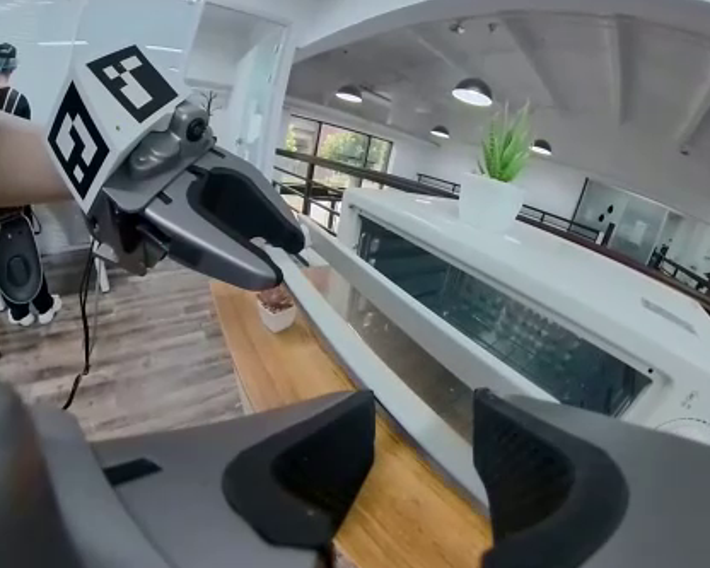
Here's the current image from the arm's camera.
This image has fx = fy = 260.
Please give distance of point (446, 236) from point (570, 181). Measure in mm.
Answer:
It comes to 6051 mm.
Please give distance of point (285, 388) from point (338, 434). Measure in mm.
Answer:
It comes to 318 mm.
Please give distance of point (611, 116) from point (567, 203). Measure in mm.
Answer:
It comes to 2018 mm.
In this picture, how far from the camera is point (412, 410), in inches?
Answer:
Looks like 4.1 in.
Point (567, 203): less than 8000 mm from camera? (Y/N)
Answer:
Y
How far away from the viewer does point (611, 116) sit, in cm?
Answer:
Depth: 258.1 cm.
